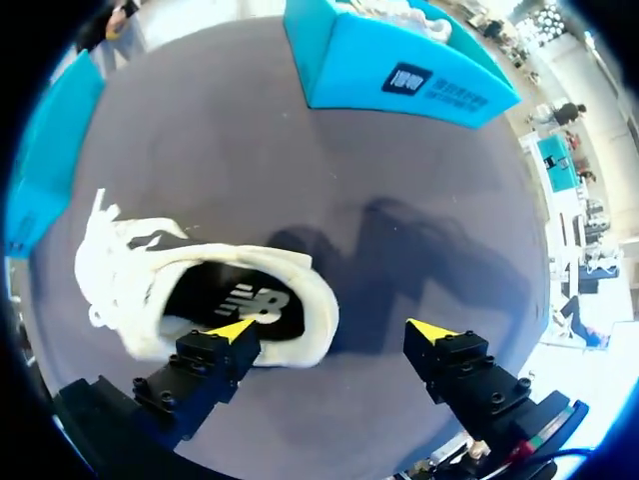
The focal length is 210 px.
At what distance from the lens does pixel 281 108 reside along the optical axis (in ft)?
0.702

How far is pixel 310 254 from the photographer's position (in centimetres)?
21.1

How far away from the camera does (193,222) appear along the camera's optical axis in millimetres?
181

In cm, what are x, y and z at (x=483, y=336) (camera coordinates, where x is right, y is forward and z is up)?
(26.6, 27.6, -16.0)

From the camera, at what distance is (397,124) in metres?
0.258

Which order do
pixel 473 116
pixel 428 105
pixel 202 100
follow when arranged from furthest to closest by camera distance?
pixel 473 116
pixel 428 105
pixel 202 100

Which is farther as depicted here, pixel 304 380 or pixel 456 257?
pixel 456 257

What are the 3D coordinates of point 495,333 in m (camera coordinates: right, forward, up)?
(0.311, 0.288, -0.168)

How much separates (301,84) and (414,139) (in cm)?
18.0

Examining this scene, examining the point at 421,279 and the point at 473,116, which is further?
the point at 473,116

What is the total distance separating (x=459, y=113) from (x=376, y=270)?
312 mm

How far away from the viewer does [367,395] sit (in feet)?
0.703

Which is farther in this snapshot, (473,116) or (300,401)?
(473,116)

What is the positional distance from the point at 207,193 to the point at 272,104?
136 mm

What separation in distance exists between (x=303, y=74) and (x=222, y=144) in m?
0.144

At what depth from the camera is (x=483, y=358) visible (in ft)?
0.202

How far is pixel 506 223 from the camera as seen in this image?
12.47 inches

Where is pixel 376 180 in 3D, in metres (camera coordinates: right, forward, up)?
(0.052, 0.238, 0.078)

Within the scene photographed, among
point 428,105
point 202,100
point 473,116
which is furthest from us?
point 473,116

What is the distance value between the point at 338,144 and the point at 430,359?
232 mm

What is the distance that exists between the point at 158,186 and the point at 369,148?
0.259 meters

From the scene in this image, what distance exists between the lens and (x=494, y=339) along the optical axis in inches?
11.29

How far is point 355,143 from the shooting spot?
23.6 centimetres
